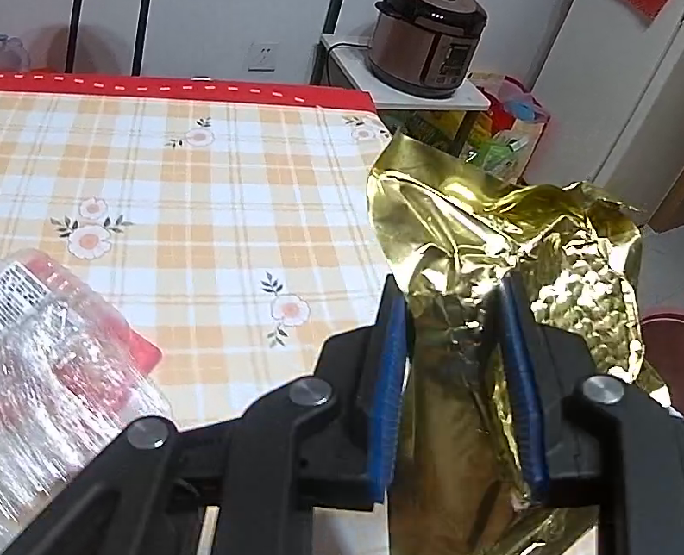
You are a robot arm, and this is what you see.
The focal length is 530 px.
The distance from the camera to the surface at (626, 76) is 133.2 centimetres.
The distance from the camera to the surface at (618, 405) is 7.3 centimetres.
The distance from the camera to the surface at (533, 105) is 168.9 centimetres.
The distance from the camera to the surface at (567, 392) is 8.1 centimetres.
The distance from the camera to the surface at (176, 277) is 40.5 centimetres.
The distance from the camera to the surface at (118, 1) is 115.2 centimetres.
